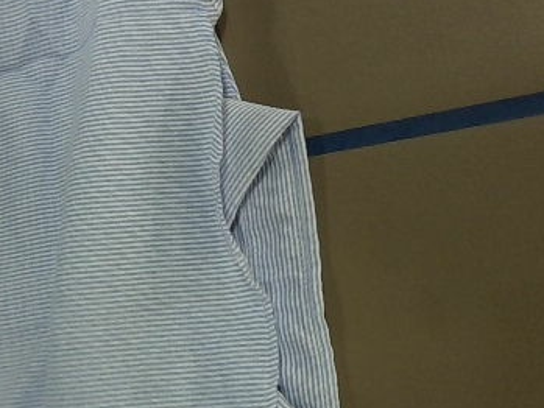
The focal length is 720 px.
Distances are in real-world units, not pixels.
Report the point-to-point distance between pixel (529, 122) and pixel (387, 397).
13.7 cm.
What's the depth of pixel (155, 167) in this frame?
34.1 cm.
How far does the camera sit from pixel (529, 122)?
31.8 cm.
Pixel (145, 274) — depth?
33.7 cm.
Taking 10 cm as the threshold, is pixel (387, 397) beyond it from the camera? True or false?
True.
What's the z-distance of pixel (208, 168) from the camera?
34.0 cm.
